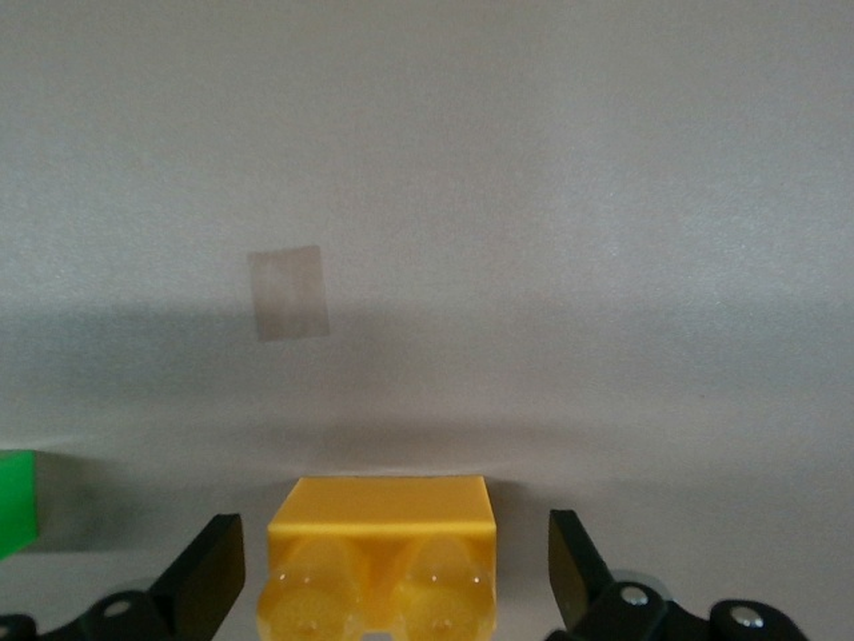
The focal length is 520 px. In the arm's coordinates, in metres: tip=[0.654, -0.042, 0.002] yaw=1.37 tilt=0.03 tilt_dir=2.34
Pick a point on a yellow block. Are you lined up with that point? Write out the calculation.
Yellow block: pixel (384, 561)
Spot straight below the gripper: (398, 521)
Offset right in the picture ~ -0.003 m
Offset up in the picture ~ -0.001 m
Picture right, in the arm's axes = (cos(yaw), sin(yaw)) = (cos(1.37), sin(1.37)) = (0.199, 0.980)
Picture up, in the arm's axes = (-sin(yaw), cos(yaw)) = (-0.980, 0.199)
Move = offset right * picture right + offset up * picture up = -0.003 * (0.199, 0.980) + (-0.001) * (-0.980, 0.199) = (0.000, -0.003) m
Goal = tip + move = (0.654, -0.042) + (0.000, -0.003) = (0.654, -0.045) m
Length of the move = sqrt(0.000**2 + (-0.003)**2) = 0.003 m
Lined up (within 0.02 m)? 0.003 < 0.02, so yes
